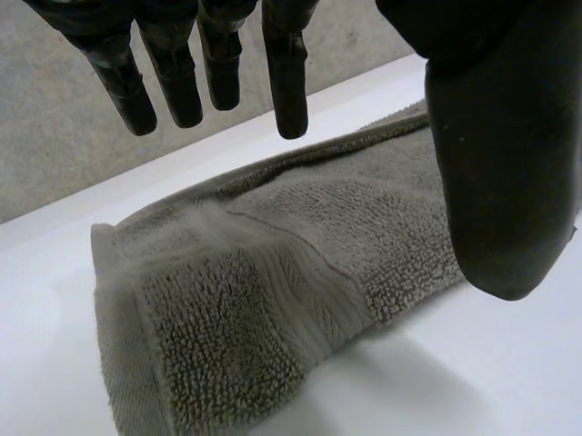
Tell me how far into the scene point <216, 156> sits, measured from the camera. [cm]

52.6

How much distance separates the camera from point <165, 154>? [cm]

60.0

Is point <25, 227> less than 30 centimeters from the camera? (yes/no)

no

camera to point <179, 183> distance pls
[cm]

47.0

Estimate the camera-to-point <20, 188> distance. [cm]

52.4

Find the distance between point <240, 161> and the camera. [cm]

48.6

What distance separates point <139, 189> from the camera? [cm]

49.1

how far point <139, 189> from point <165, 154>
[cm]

12.8

